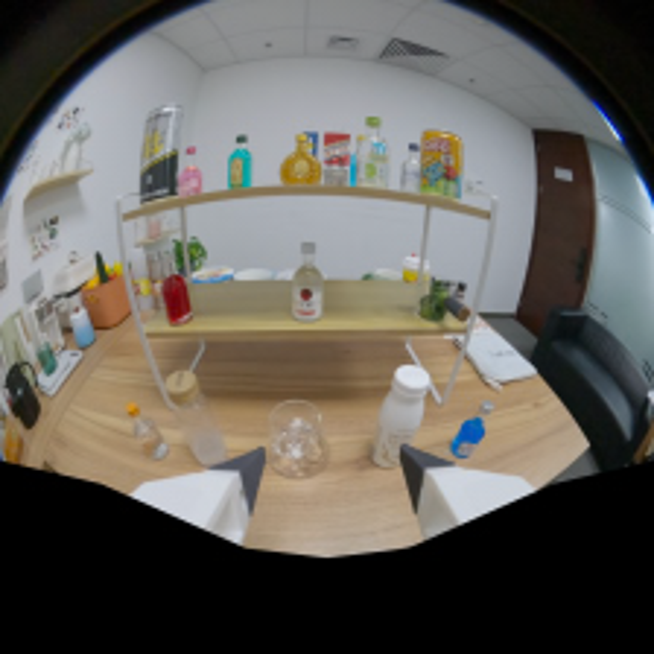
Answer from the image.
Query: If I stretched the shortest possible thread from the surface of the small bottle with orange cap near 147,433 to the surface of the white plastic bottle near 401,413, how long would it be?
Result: 28.6 cm.
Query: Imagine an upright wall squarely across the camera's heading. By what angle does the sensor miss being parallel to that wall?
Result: 29°.
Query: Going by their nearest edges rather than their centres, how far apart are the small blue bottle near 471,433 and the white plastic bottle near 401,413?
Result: 8.9 cm.
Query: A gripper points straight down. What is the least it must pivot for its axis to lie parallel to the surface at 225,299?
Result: 90°.
